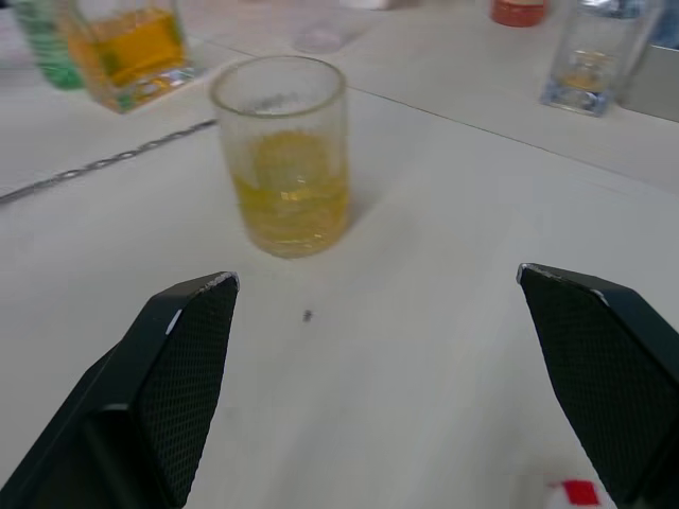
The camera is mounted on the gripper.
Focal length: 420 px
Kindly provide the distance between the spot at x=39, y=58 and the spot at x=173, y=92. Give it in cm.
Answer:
13.0 cm.
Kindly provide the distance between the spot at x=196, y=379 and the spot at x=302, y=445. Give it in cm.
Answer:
11.8 cm.
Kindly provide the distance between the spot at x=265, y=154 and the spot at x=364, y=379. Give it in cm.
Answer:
11.9 cm.
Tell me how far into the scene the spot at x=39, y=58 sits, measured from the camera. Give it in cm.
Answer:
39.6 cm.
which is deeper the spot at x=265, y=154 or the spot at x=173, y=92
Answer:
The spot at x=173, y=92.
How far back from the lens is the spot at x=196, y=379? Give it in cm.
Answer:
7.5 cm.
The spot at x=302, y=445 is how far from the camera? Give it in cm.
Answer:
17.6 cm.
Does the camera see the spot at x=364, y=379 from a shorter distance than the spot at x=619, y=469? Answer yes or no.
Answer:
No.
